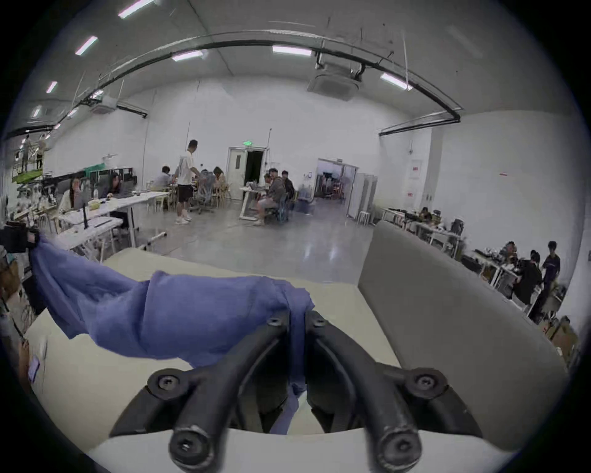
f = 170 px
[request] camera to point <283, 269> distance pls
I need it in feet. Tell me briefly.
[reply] 7.6 feet, roughly.
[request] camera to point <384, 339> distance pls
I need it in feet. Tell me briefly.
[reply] 2.4 feet, roughly.
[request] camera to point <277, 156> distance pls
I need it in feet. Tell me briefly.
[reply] 20.2 feet, roughly.
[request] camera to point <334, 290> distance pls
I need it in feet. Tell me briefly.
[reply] 3.7 feet, roughly.
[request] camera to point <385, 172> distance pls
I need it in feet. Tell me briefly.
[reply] 21.6 feet, roughly.
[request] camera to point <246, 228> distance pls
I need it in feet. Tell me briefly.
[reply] 11.8 feet, roughly.
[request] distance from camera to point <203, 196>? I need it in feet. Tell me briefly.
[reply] Around 13.1 feet.
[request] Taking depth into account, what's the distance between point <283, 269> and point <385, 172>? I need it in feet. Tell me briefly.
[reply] Around 21.9 feet, point to point.
